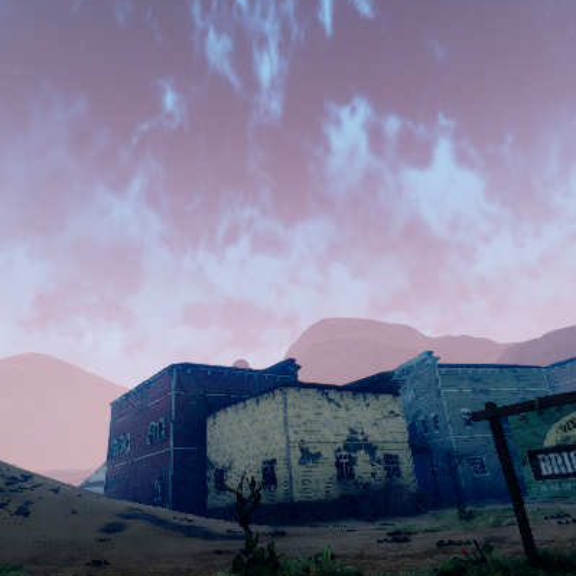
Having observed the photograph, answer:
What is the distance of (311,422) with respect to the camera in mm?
27891

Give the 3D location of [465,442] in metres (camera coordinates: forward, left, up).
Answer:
(42.00, -15.56, -13.55)

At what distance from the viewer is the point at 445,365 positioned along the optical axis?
45211mm

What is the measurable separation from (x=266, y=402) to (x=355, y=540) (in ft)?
53.0

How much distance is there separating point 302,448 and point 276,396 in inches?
128

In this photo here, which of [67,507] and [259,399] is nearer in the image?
[67,507]

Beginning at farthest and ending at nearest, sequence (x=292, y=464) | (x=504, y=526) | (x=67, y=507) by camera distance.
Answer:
(x=292, y=464) > (x=67, y=507) > (x=504, y=526)

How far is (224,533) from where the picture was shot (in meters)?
16.4

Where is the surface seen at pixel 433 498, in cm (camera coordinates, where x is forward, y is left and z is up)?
(3138, -948, -1375)

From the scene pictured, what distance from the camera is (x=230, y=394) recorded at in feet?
126

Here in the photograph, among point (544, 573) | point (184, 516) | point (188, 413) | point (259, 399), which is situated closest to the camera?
point (544, 573)

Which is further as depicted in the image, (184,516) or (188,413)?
(188,413)

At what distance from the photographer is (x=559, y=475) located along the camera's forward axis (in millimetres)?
6600

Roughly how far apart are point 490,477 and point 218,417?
24653 mm

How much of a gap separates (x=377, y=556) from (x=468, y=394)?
37889 mm

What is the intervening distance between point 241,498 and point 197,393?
25001 millimetres

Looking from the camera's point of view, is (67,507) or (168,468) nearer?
(67,507)

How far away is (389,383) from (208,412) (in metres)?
14.1

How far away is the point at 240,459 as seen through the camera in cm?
3011

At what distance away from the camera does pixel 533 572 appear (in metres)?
6.07

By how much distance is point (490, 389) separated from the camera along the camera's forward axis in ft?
147

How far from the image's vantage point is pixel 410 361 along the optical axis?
4803 centimetres

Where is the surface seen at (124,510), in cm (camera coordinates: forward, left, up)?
(1857, 645, -872)
